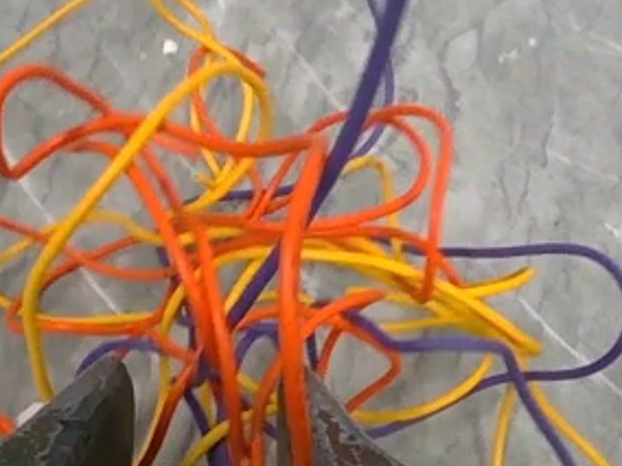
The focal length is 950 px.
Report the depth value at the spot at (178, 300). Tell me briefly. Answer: Depth: 190 mm.
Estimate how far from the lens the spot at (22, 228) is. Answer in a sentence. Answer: It's about 200 mm away.
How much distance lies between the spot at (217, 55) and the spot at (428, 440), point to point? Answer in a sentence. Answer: It's about 104 mm.
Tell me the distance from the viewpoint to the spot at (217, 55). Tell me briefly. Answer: 230 mm or so.
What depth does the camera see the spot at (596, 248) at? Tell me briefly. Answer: About 230 mm.
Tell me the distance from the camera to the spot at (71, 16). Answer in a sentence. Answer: It's 229 mm away.
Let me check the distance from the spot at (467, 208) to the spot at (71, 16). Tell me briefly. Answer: Roughly 106 mm.
